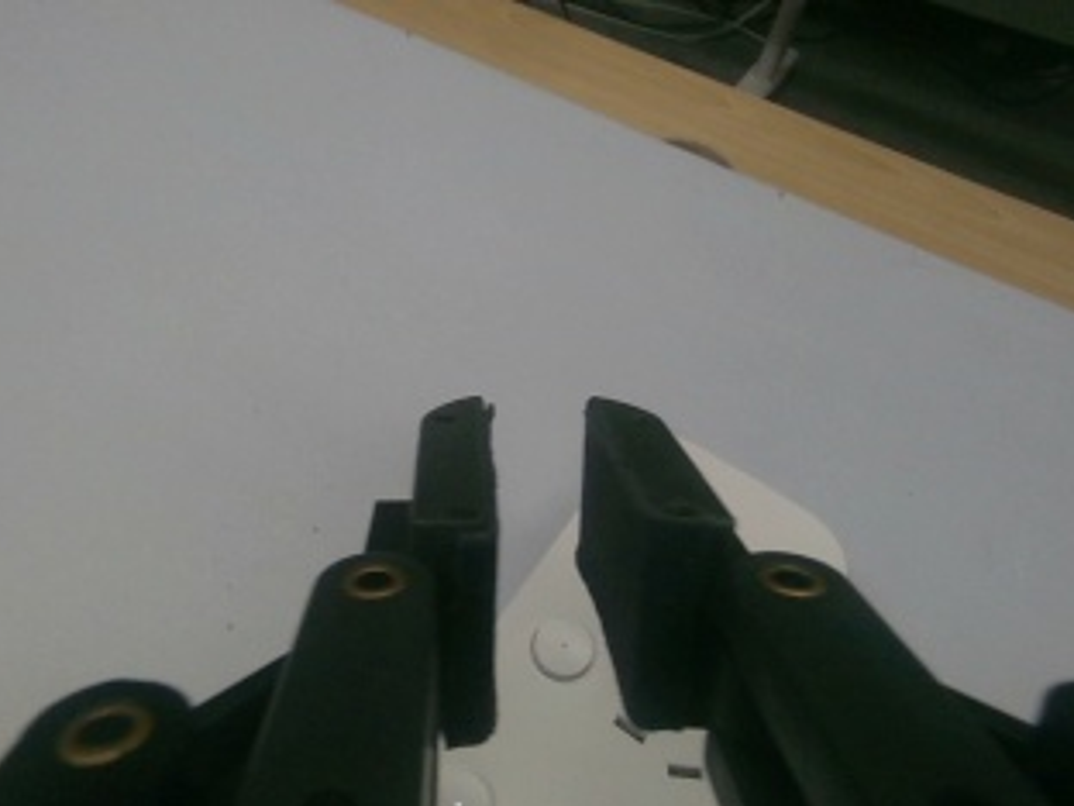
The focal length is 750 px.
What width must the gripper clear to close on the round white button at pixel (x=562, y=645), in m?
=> 0.014 m.
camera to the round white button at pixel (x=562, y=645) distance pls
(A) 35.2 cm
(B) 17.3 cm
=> (B)
